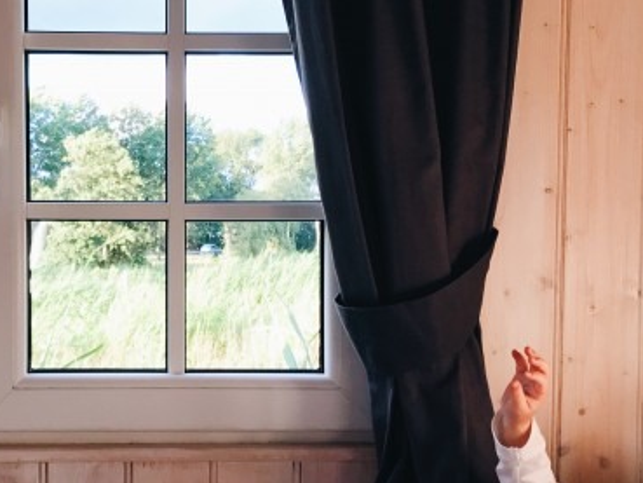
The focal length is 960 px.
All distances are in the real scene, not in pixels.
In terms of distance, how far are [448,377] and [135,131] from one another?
72 cm

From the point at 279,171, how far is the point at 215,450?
53cm

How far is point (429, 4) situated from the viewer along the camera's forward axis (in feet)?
5.61

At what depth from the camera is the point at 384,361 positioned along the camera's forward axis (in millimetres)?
1649

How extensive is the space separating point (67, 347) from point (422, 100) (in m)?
0.77

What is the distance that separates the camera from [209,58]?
181 centimetres

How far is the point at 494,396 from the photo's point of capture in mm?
1787

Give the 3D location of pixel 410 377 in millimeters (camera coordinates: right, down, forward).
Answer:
(145, 230, 1649)

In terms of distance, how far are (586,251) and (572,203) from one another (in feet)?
0.30

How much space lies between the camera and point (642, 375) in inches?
72.6

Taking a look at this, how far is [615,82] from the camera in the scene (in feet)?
6.03

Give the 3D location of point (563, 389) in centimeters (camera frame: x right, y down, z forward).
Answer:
(43, 27, 182)

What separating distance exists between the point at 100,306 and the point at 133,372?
0.14 m

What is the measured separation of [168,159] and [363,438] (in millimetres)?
627

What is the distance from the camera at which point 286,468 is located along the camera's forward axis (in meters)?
1.74

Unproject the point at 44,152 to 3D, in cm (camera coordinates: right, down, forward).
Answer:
(-51, -17, 175)

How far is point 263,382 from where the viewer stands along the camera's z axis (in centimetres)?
176

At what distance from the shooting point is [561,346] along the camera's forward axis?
5.97 ft
